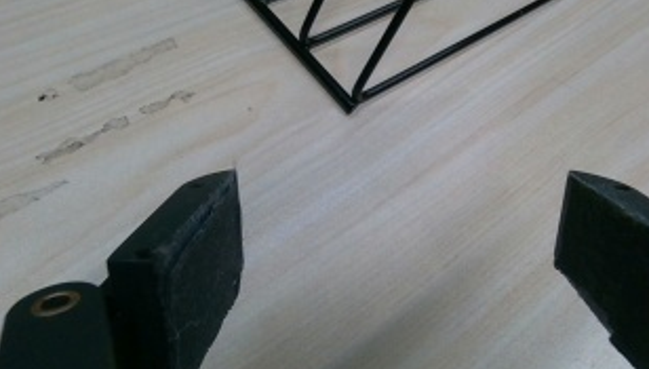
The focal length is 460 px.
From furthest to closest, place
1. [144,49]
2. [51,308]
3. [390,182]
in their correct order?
[144,49] > [390,182] > [51,308]

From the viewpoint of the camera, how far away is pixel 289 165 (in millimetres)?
158

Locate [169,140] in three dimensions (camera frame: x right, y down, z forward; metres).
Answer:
(-0.053, -0.015, 0.161)

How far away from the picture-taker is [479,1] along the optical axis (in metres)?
0.20

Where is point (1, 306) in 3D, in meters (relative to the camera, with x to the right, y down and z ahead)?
(-0.088, 0.033, 0.133)

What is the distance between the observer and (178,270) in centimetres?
6.9

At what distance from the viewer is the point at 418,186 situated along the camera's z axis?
0.514ft

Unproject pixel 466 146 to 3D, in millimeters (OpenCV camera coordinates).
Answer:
(53, -14, 166)

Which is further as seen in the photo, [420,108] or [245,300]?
[420,108]

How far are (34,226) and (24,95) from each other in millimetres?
52

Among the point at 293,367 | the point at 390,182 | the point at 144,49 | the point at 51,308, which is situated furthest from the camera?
the point at 144,49

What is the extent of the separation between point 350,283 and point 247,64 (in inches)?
3.68

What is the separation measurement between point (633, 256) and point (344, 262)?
0.09 m

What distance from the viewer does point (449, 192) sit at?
0.512 feet

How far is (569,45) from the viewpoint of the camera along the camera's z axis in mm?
194

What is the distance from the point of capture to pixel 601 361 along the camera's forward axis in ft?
0.43

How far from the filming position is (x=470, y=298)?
139mm

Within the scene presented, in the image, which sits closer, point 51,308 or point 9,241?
point 51,308

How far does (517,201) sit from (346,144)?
63 millimetres

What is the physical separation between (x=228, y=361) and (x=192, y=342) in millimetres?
57

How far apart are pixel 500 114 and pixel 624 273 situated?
0.11 meters

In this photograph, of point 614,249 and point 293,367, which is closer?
point 614,249

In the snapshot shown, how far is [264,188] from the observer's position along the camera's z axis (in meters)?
0.15
